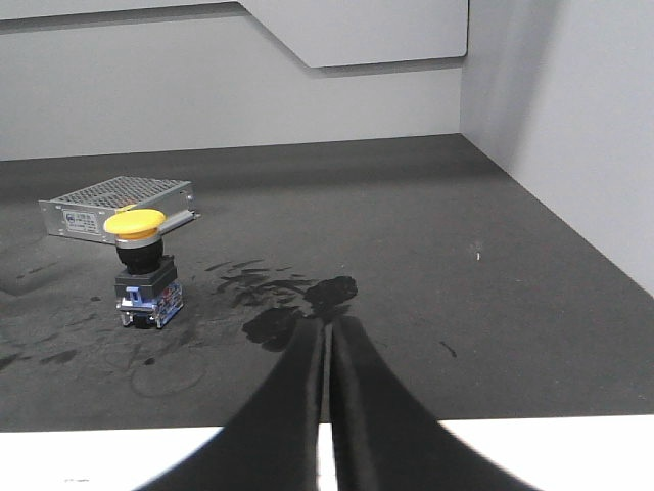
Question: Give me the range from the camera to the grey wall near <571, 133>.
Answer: 18.1 inches, roughly.

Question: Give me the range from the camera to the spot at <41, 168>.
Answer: 34.2 inches, roughly.

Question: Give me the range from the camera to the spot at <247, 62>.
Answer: 34.5 inches, roughly.

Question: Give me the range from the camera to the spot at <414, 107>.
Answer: 35.4 inches, roughly.

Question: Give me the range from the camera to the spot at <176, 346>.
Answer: 13.0 inches, roughly.

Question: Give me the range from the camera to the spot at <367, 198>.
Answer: 23.2 inches, roughly.

